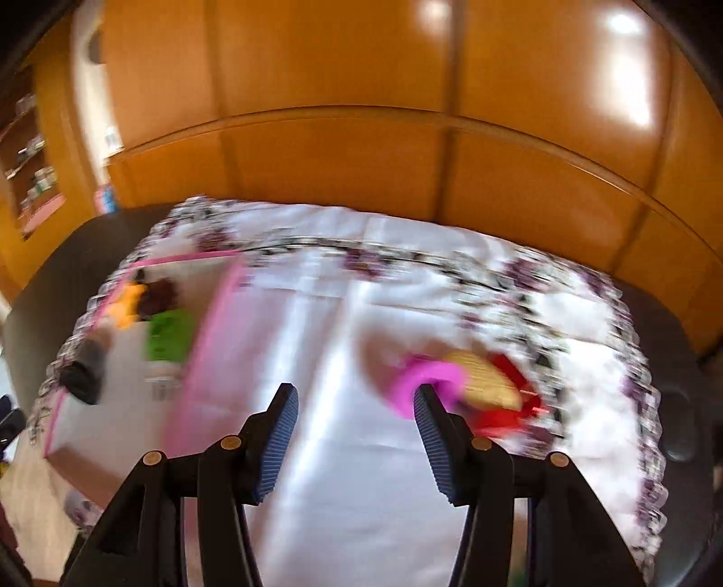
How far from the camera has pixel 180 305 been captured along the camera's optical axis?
276 millimetres

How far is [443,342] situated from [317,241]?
0.674 feet

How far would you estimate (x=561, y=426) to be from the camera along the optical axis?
19.1 centimetres

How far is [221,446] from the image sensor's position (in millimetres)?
70

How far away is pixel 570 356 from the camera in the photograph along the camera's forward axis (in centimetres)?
23.8

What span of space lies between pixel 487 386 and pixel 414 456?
8.0 cm

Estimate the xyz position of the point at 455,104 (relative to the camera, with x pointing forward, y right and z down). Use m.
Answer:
(0.282, 0.137, -0.291)

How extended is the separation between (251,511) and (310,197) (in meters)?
0.466

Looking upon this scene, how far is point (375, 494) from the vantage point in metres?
0.169

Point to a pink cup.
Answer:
[425, 379]

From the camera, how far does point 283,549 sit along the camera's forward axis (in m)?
0.137

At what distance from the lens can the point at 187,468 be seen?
64mm

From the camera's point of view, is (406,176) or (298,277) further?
(406,176)

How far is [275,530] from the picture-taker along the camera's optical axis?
0.478 ft

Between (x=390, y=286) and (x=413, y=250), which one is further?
(x=413, y=250)

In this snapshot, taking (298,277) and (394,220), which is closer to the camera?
(298,277)

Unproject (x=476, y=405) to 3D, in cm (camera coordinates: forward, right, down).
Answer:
(19.8, 9.6, 7.2)

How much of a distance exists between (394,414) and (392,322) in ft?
0.310
